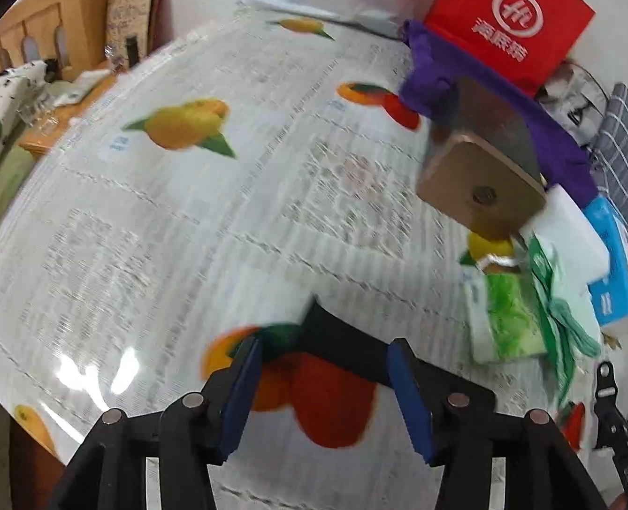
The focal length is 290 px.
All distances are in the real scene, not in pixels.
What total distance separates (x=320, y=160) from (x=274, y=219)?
57 millimetres

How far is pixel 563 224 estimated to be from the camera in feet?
0.50

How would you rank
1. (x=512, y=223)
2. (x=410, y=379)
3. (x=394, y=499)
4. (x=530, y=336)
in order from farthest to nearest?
(x=512, y=223), (x=530, y=336), (x=394, y=499), (x=410, y=379)

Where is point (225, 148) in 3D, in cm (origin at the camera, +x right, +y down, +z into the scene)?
(-5.8, -6.9, 17.2)

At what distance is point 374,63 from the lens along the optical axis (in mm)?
275

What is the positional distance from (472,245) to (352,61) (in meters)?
0.23

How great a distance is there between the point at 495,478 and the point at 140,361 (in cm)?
21.7

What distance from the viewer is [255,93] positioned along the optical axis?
0.20 metres

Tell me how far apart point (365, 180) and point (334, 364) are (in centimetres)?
11.8

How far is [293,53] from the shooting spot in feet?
0.81

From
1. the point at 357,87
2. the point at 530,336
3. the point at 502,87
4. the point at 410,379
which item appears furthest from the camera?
the point at 502,87

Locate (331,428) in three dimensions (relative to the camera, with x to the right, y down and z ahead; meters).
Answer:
(0.007, 0.080, 0.117)

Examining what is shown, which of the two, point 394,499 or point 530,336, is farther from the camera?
point 530,336

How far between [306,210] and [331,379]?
92 mm

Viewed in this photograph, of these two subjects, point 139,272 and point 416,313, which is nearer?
point 139,272

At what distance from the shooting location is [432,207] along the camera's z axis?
0.19 metres

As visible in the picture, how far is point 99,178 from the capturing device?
141 millimetres

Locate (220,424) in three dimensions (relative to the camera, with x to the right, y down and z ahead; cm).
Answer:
(-2.6, 4.5, 6.5)

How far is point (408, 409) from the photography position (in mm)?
81

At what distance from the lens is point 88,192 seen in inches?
5.32

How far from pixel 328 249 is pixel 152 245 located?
0.10m

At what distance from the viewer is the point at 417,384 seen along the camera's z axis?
78 mm

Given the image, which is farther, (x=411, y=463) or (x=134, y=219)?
(x=134, y=219)
